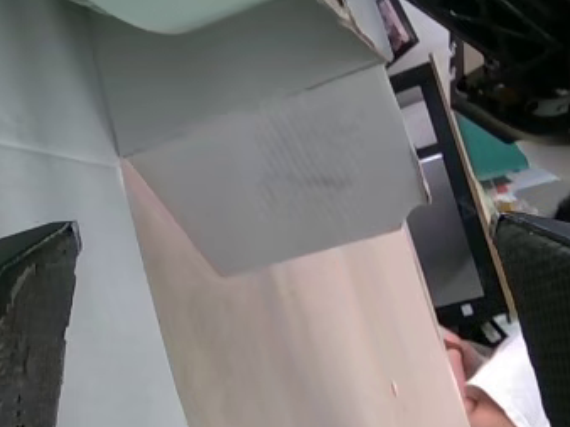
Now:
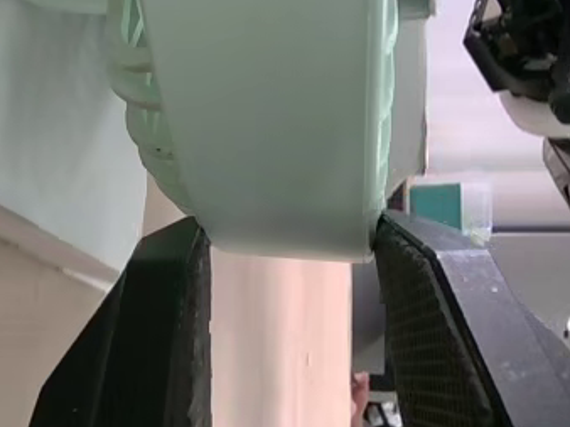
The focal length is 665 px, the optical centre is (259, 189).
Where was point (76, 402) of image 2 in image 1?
on the gripper
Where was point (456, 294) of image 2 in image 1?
on the gripper
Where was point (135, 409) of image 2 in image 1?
on the gripper
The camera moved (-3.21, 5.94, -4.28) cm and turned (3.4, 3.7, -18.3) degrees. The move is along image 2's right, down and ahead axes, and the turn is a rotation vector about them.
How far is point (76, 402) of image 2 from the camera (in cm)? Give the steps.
Match in image 1: it moves with the camera, so can't triangulate
Estimated depth ≈ 6.3 cm
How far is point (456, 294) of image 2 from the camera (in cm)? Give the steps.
Match in image 1: it moves with the camera, so can't triangulate
Estimated depth ≈ 6.8 cm
